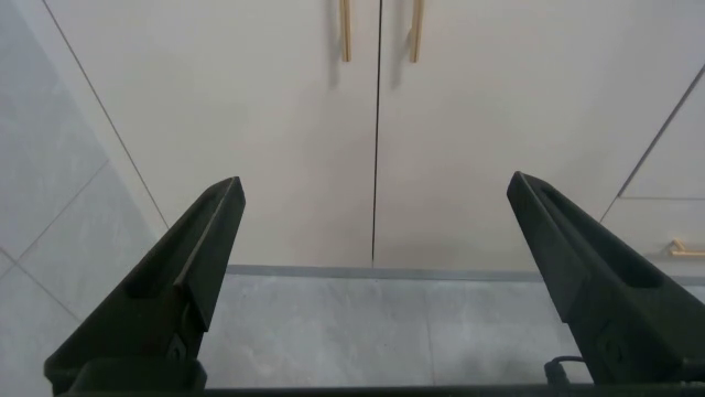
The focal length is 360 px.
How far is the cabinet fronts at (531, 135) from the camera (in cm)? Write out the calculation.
Physical size ≈ 37.7 cm
Opposite edges: (380, 135), (654, 135)
Size in pixels = 654 - 380 = 274 px
Distance = focal length × physical size / size in pixels = 360 × 37.7 / 274 = 49.5 cm
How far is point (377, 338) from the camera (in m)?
0.744
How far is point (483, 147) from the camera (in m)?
0.517
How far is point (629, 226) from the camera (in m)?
0.618
